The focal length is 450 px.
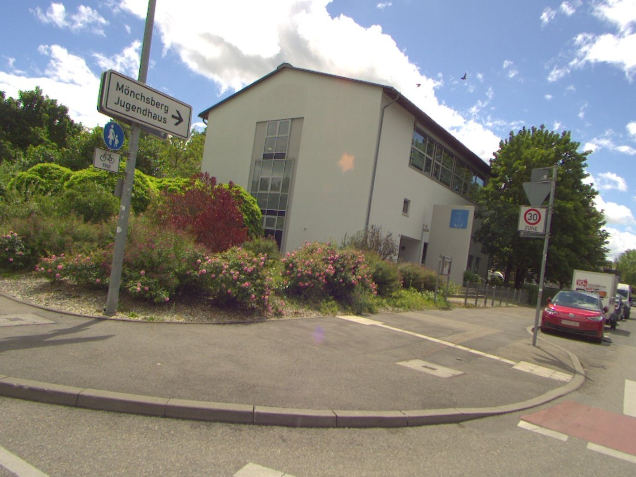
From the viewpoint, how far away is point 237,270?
335 inches

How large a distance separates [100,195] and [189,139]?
6.30 m

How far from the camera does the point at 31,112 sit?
1505 inches

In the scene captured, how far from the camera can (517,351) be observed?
31.2ft

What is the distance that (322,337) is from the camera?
7770mm

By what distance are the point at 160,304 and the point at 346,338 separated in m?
3.53

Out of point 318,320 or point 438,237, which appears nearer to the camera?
point 318,320

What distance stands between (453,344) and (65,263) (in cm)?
785

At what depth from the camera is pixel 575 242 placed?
112ft

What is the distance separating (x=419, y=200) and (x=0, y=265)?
25421 mm

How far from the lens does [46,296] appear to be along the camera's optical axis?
832 cm

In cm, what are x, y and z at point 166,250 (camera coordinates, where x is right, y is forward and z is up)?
(-284, 835, -21)

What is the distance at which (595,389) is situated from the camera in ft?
24.3

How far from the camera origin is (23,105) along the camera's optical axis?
126 feet

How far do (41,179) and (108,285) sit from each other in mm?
15879

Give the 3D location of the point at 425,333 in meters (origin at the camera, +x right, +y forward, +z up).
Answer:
(2.37, 9.80, -2.03)

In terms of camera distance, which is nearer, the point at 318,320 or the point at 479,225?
the point at 318,320

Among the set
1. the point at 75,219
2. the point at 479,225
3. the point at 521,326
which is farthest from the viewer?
the point at 479,225

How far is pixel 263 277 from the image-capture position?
28.5 ft

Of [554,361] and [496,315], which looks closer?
[554,361]

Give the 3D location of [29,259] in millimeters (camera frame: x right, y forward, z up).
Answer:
(-6713, 10322, -476)

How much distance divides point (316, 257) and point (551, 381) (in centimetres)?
659

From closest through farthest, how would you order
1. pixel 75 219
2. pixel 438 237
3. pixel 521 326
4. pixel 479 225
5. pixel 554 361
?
pixel 554 361 → pixel 75 219 → pixel 521 326 → pixel 438 237 → pixel 479 225
